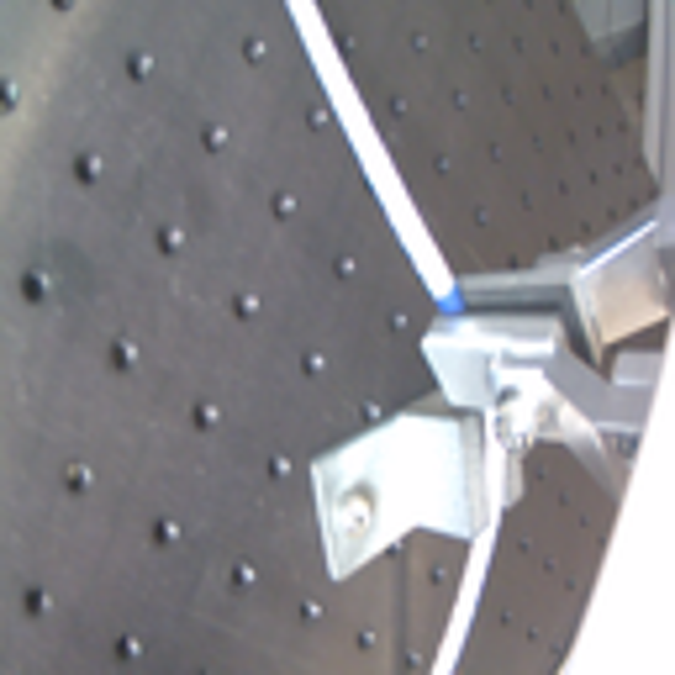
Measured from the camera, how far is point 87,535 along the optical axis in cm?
12.1

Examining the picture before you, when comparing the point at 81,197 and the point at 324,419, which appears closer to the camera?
the point at 81,197

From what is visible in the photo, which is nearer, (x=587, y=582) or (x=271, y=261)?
(x=271, y=261)

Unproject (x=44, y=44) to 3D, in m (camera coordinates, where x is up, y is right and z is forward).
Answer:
(0.053, -0.070, 0.116)

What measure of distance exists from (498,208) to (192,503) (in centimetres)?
14.8

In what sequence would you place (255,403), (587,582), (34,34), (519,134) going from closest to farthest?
1. (34,34)
2. (255,403)
3. (519,134)
4. (587,582)

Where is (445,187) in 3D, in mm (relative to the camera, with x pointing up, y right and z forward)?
(41, 41, 197)

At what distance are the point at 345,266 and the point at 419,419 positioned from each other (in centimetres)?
4.2

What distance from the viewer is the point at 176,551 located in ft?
0.442

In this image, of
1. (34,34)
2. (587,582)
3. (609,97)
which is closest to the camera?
(34,34)

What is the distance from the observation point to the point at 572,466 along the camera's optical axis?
0.248 metres

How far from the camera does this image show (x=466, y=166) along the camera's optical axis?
20.5cm

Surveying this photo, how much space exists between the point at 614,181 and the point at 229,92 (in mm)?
237

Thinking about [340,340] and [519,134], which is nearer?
[340,340]

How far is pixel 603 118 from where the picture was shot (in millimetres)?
282

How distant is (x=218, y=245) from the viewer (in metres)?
0.144

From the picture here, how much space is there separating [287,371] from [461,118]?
0.347 ft

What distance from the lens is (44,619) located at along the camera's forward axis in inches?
4.48

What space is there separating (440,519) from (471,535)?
0.47 inches

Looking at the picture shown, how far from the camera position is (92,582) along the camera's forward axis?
12.1cm

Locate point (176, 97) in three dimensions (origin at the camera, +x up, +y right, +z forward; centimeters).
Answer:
(4.7, -4.1, 13.7)

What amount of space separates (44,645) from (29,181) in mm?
82

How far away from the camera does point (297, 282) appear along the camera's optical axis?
15.8cm
